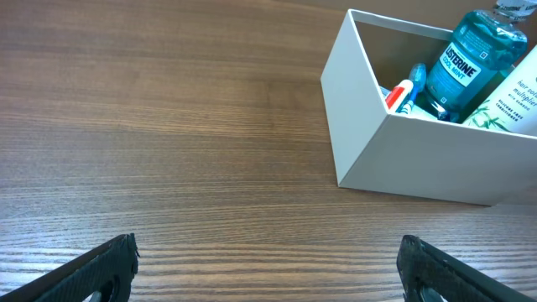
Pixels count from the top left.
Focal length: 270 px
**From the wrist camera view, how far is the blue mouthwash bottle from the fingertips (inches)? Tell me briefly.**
The fingertips are 13.0in from the blue mouthwash bottle.

